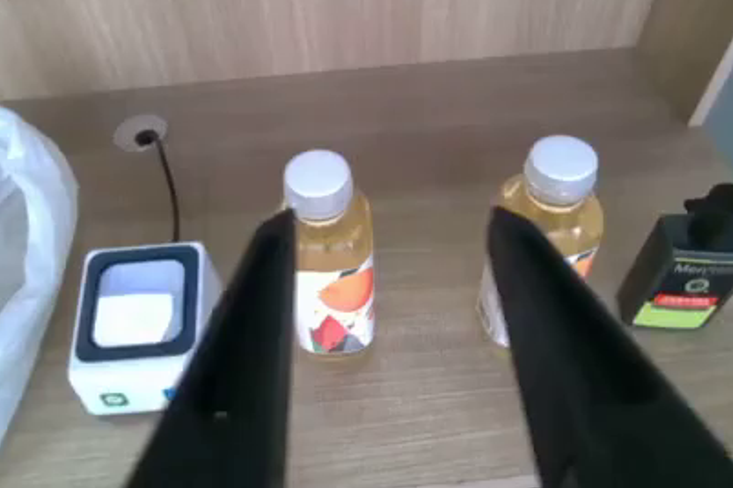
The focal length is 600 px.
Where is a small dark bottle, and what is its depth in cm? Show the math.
Pixel: (699, 254)
Endpoints: (654, 227), (732, 294)
Apparent size = sqrt((732 - 654)**2 + (294 - 227)**2) = 103 px
True size ~ 7.6 cm
Depth = focal length * true size / apparent size = 600 * 7.6 / 103 = 44.3 cm
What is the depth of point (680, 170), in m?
0.589
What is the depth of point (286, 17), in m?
0.614
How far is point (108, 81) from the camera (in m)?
0.660
